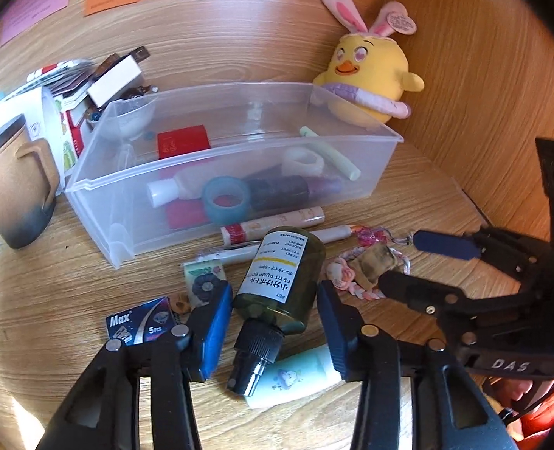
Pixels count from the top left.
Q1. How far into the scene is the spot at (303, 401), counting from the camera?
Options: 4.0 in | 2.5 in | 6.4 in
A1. 4.0 in

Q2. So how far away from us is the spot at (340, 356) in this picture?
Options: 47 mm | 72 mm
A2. 72 mm

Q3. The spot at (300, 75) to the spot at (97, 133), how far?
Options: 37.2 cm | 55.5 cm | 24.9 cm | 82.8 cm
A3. 37.2 cm

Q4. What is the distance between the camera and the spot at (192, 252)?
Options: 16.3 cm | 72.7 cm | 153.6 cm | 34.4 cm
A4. 16.3 cm

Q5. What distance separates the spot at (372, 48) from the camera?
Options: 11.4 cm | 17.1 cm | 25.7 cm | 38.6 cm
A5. 25.7 cm

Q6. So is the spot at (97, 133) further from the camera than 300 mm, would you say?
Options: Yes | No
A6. No

